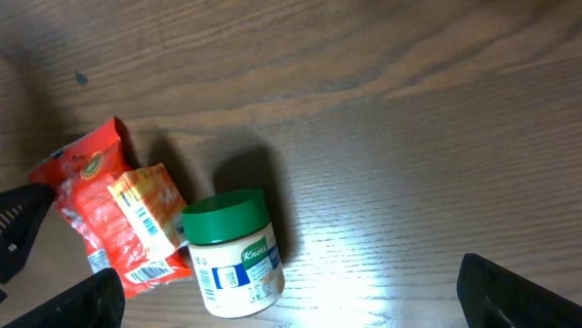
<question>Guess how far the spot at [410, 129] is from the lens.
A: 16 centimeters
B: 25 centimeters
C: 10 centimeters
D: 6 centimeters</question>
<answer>B</answer>
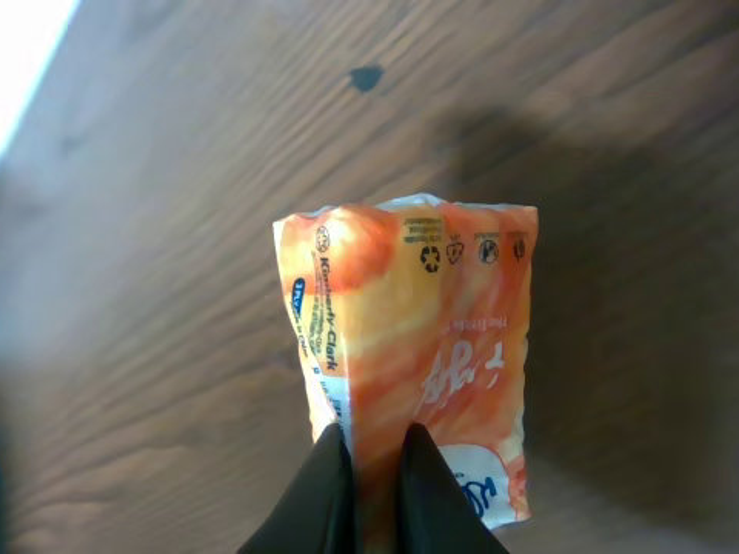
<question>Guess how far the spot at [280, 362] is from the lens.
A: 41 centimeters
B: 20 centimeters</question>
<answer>B</answer>
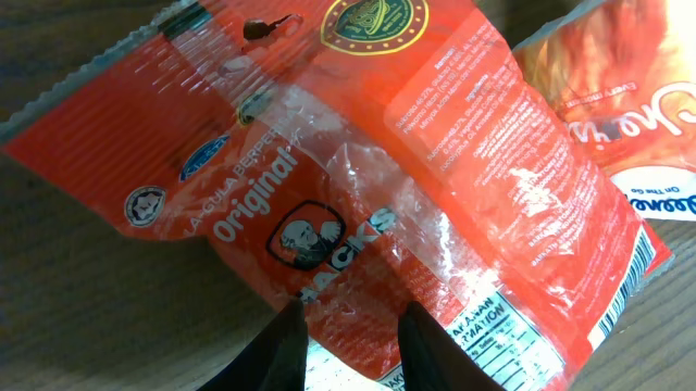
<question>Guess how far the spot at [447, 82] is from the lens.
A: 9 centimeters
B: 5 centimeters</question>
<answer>A</answer>
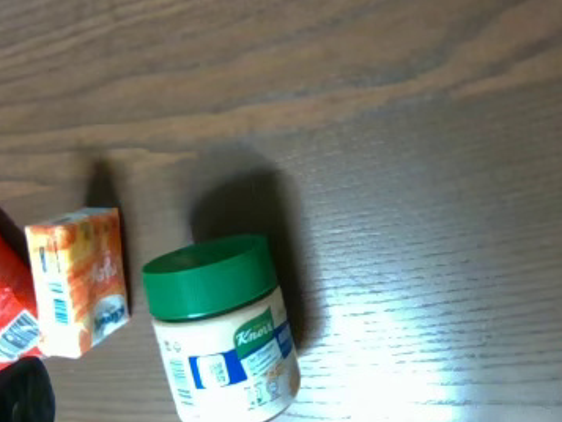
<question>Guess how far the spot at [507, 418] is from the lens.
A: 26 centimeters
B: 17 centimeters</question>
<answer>A</answer>
